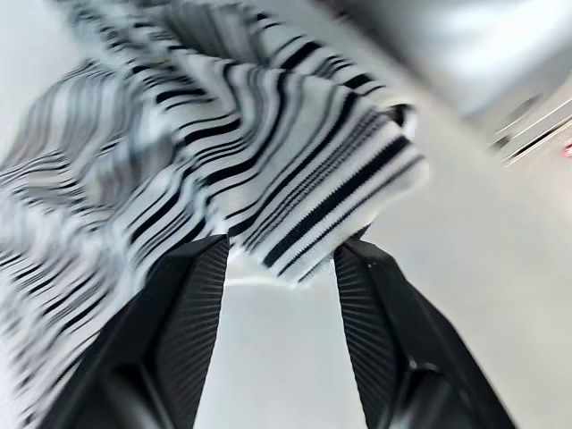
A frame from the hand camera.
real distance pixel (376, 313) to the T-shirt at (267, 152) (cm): 7
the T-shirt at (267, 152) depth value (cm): 11
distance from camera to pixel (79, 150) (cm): 20
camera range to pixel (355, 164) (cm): 9
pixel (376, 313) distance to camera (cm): 6
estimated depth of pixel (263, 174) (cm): 11
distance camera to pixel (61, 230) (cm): 19
